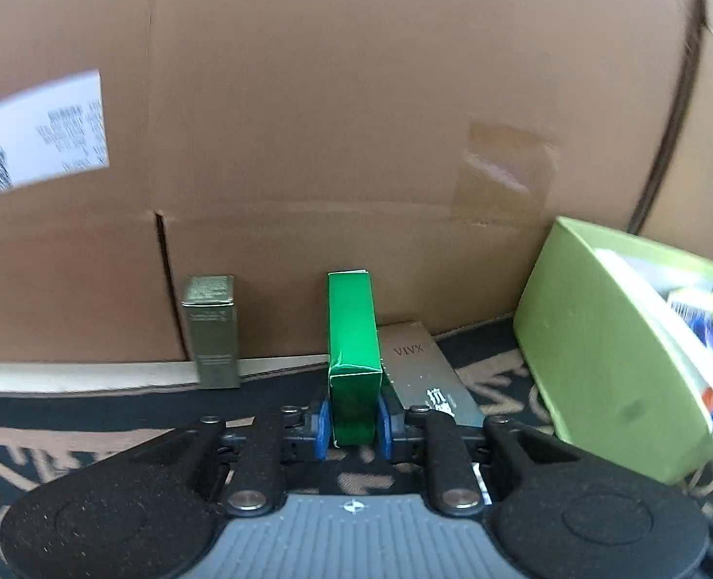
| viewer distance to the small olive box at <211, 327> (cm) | 16.4 |
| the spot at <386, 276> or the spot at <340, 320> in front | spot at <340, 320> |
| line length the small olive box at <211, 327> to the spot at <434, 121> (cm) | 14.5 |
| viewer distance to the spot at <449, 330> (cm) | 25.4 |
